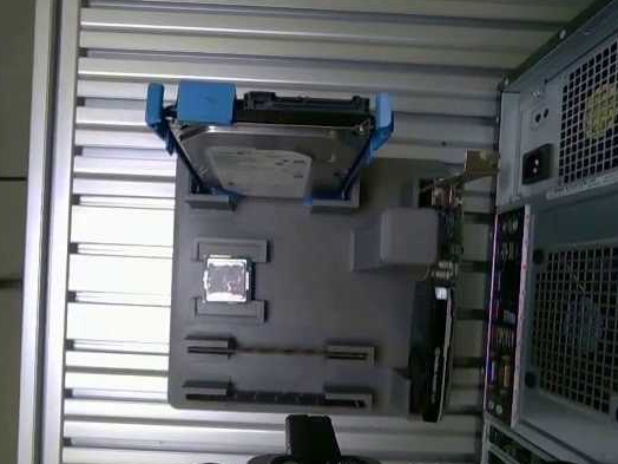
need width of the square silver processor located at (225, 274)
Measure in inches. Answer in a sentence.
Edge to edge, the square silver processor located at (225, 274) spans 1.4 in.
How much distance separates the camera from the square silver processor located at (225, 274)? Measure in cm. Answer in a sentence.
Measured from the camera, the square silver processor located at (225, 274) is 35.7 cm away.
